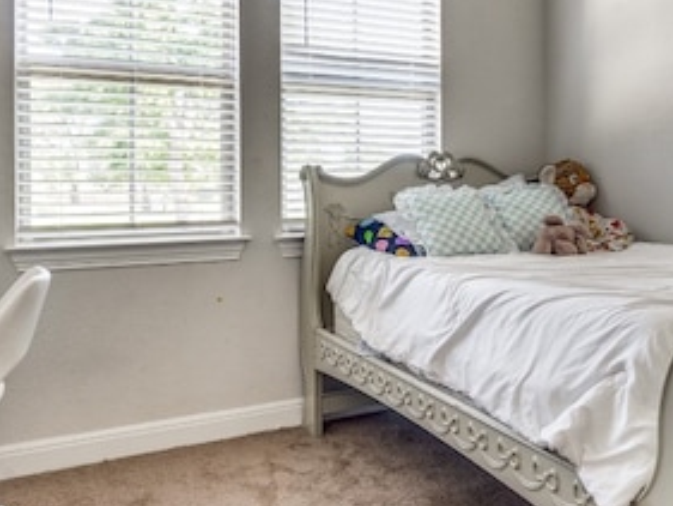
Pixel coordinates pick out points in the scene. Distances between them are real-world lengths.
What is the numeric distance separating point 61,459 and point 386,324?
4.39 ft

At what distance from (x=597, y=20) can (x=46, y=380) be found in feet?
9.30

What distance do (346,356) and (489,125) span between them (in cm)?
146

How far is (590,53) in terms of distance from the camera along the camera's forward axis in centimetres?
328

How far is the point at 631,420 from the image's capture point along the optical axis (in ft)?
4.41

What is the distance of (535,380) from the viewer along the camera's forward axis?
5.31ft

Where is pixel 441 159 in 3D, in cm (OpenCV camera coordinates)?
(51, -45, 328)

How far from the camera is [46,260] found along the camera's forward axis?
2772 millimetres

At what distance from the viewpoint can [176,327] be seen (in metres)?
2.99

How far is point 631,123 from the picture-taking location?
10.1 feet

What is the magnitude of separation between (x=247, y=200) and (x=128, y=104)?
23.5 inches

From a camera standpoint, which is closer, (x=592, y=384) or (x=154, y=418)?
(x=592, y=384)

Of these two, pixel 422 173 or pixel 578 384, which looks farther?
pixel 422 173

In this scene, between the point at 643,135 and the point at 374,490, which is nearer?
the point at 374,490

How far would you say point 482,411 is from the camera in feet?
6.21

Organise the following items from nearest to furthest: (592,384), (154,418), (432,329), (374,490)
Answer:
(592,384) < (432,329) < (374,490) < (154,418)

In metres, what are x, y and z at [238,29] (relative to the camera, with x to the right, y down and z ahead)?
(-0.39, -0.93, 2.95)

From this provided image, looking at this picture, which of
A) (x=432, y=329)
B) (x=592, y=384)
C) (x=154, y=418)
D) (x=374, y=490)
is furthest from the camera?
(x=154, y=418)

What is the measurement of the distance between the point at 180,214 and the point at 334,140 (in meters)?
0.75

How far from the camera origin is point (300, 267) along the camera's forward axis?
124 inches

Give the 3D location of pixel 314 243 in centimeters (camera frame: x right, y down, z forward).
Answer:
(-7, -5, 298)

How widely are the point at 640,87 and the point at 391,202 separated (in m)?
1.26

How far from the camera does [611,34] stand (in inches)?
124
